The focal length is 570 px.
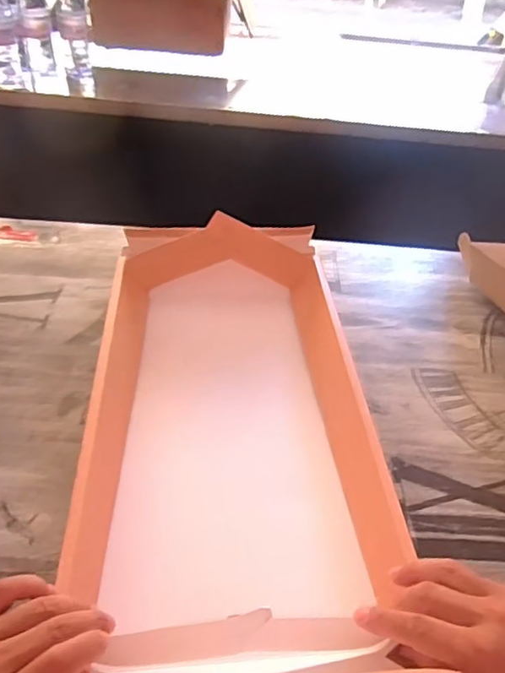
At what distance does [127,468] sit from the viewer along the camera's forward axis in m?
0.579

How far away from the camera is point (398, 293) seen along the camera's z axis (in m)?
0.836

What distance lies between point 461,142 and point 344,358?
77.2 centimetres

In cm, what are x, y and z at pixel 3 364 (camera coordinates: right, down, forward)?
(-29.1, 3.3, 68.0)

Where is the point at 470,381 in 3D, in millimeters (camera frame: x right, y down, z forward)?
(272, 56, 703)

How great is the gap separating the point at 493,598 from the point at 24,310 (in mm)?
635

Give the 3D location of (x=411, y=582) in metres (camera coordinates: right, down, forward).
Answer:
(0.119, 0.183, 0.422)

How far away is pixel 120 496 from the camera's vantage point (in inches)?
21.66

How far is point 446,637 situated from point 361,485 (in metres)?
0.174

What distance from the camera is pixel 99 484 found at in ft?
1.709

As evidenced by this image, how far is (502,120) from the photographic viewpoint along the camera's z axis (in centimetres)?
125.9

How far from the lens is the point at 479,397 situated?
0.685 m

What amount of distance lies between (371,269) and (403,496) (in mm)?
412

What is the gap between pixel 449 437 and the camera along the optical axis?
0.631 metres

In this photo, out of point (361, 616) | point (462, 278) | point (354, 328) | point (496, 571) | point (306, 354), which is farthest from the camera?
point (462, 278)

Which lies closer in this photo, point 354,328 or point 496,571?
point 496,571

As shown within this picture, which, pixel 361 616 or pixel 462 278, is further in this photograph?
pixel 462 278

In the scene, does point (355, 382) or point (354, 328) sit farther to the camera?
point (354, 328)

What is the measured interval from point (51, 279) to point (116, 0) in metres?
0.821

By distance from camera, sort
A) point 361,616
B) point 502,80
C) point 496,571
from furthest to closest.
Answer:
point 502,80 > point 496,571 > point 361,616

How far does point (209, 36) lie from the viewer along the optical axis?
52.38 inches

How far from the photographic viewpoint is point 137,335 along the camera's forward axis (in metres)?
0.705

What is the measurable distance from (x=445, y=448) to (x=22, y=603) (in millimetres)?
438
